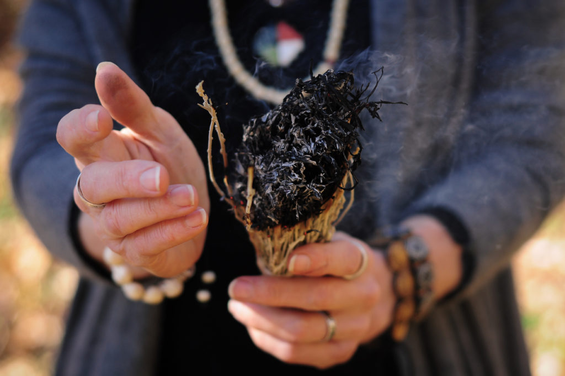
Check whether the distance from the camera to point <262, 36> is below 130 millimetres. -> No
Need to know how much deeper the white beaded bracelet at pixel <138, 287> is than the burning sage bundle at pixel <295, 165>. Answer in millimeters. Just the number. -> 92
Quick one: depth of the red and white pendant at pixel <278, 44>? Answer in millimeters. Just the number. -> 326
